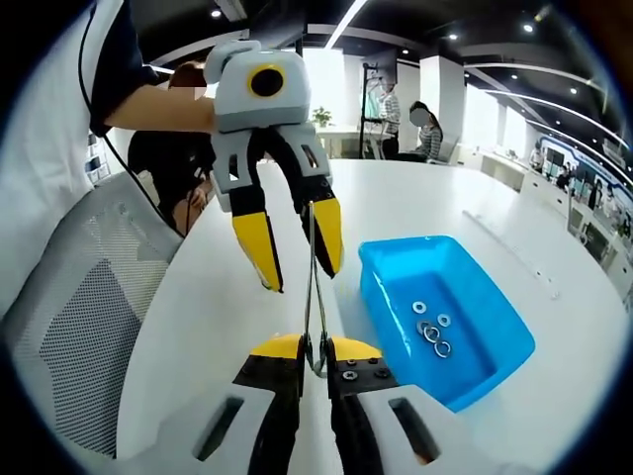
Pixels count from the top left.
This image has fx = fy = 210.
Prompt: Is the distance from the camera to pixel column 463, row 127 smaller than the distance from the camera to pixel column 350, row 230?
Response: no

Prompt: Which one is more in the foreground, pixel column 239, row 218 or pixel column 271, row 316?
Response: pixel column 239, row 218

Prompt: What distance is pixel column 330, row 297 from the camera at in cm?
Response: 21.4 centimetres

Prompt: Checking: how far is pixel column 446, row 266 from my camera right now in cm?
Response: 21.6 centimetres

